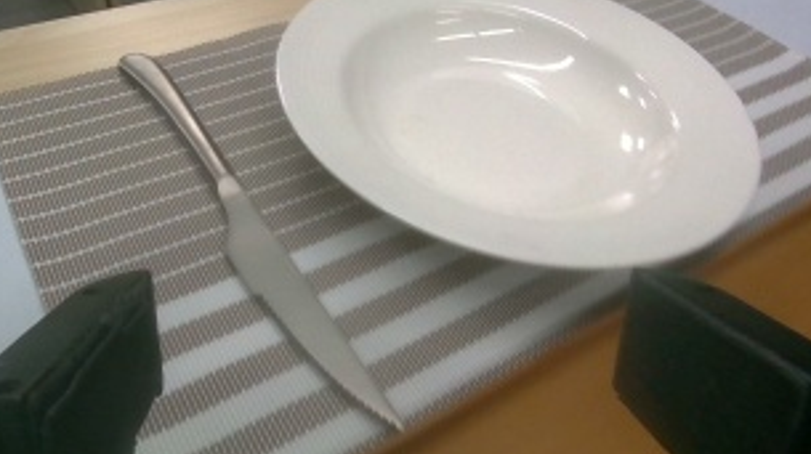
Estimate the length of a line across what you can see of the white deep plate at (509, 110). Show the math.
True size ≈ 20.6 cm
Edges: (283, 38), (752, 195)
Size in the image = √((752 − 283)² + (195 − 38)²) = 495 px
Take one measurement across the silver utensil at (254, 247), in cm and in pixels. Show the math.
True size ≈ 2.1 cm
Edges: (231, 263), (273, 234)
Size in the image = √((273 − 231)² + (263 − 234)²) = 51 px
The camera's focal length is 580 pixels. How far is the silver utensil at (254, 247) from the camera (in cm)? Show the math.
Distance from the camera = focal length × true size / size in the image = 580 × 2.1 / 51 = 23.9 cm
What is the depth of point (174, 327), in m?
0.203
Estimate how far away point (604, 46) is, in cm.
29.7
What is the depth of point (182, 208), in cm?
24.0
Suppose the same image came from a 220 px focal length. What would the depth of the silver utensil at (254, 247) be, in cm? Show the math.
Distance from the camera = focal length × true size / size in the image = 220 × 2.1 / 51 = 9.1 cm
